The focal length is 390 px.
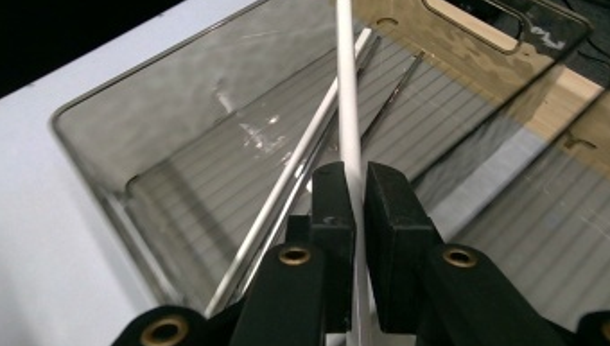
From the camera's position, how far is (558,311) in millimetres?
204

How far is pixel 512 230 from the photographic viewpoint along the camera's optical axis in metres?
0.23

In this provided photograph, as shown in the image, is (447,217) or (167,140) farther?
(167,140)

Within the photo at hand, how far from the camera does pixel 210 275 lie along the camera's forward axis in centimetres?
23.2

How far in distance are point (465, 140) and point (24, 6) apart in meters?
0.45

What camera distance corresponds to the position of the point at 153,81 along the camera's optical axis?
0.23m

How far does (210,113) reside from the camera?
0.28 m

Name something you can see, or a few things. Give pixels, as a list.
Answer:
- white chopstick (347,85)

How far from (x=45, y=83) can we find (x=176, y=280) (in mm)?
222

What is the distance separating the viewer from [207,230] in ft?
0.81

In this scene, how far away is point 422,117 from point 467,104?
3.5 centimetres

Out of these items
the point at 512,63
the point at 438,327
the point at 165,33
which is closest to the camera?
the point at 438,327

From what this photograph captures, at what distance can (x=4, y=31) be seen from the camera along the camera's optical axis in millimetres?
401

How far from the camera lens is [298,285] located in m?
0.06

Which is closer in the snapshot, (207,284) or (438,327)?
(438,327)

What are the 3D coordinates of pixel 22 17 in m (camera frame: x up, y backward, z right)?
(0.161, -0.404, -0.292)

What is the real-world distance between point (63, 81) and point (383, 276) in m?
0.35

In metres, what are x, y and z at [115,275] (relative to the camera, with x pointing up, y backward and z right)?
(-0.062, -0.239, -0.114)
